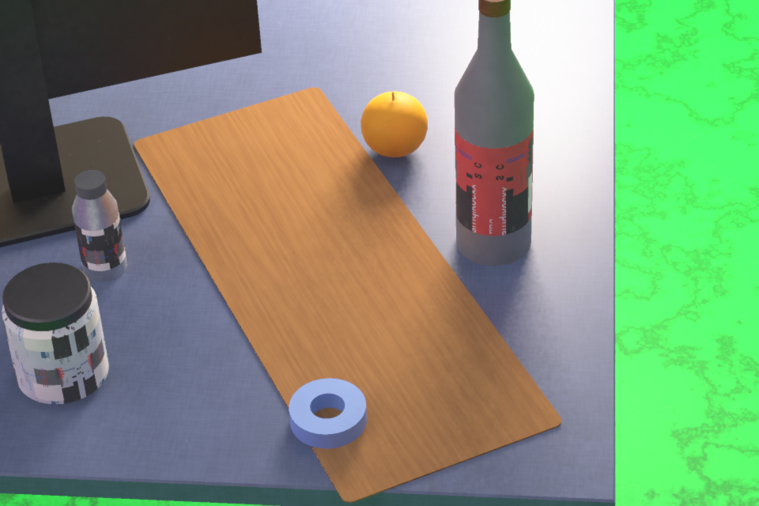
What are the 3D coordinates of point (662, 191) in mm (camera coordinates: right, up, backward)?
(439, 95, -3028)

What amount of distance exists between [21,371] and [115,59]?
1.192 ft

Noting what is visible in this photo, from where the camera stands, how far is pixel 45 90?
6.422ft

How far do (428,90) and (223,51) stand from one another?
26.0cm

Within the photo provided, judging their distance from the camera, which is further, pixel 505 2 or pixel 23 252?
pixel 23 252

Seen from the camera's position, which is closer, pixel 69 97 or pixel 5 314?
pixel 5 314

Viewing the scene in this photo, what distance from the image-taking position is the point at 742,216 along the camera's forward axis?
297.8 centimetres

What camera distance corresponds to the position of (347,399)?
1.791 meters

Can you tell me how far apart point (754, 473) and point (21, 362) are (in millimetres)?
1162

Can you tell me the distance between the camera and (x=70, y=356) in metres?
1.786

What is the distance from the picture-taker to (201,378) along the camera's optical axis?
1848 millimetres

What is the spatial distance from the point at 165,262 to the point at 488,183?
34.2cm

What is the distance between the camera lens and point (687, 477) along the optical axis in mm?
2591

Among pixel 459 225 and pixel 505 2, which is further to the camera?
pixel 459 225

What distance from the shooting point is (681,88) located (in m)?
3.222

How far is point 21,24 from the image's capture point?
1.900 meters

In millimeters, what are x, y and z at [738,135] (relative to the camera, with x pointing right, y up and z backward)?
(573, 188, -3124)
